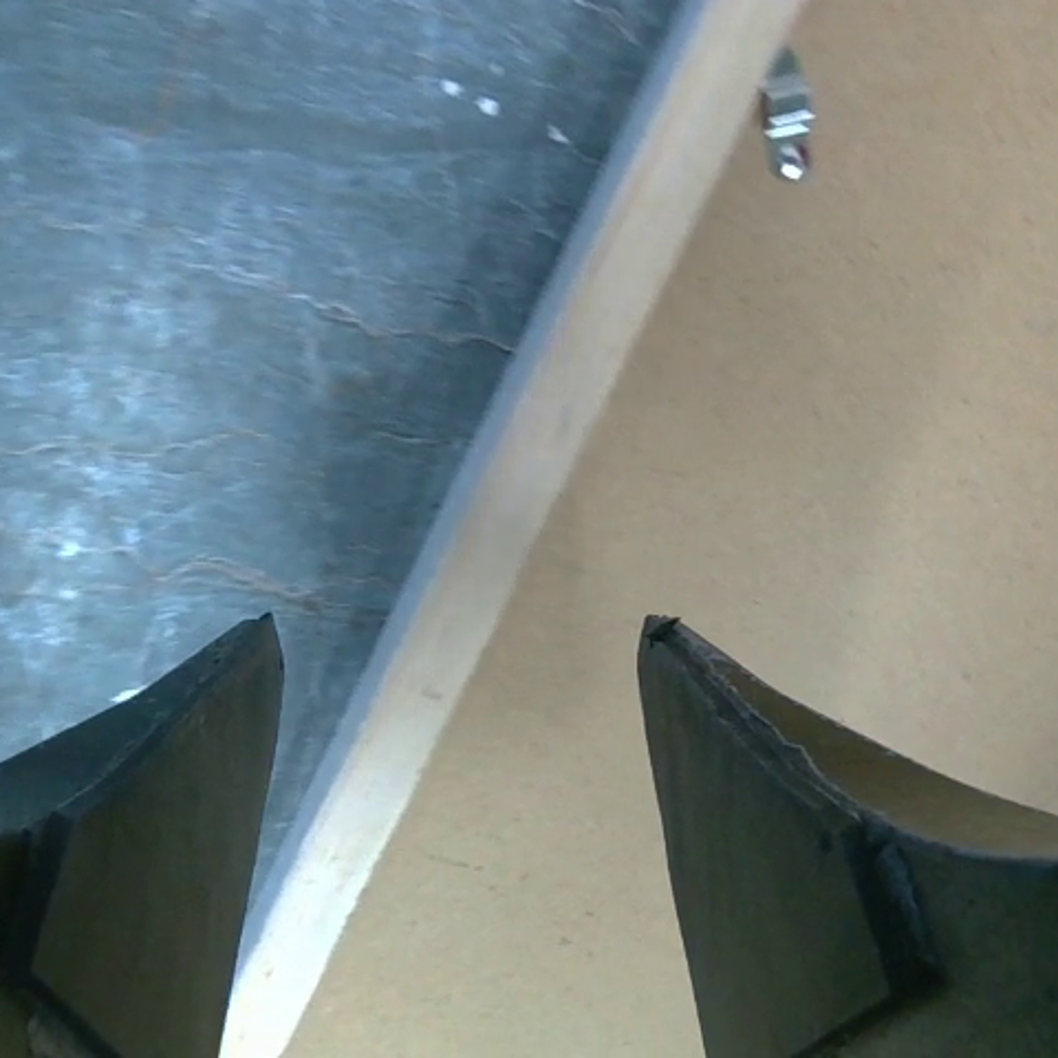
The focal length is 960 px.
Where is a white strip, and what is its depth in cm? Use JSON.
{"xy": [691, 111], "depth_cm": 16.4}
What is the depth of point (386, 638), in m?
0.189
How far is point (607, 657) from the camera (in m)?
0.190
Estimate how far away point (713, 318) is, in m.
0.176
